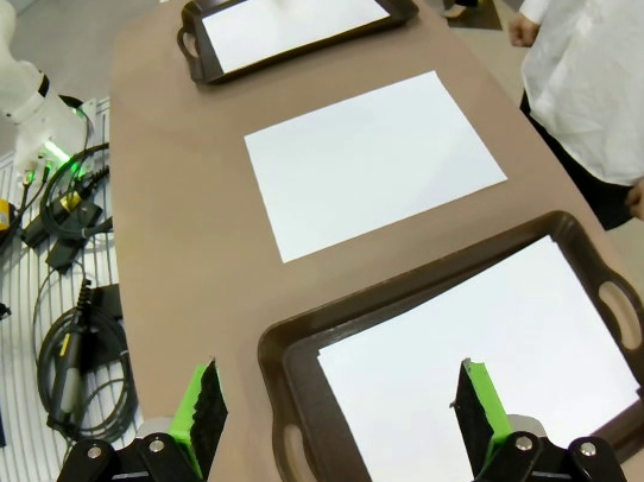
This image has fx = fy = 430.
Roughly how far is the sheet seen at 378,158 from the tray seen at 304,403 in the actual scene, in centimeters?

Around 31.3cm.

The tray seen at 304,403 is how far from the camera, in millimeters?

The depth is 421mm.

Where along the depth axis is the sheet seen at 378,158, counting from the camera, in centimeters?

54.5cm.

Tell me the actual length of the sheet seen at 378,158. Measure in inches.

Looks like 11.6in.

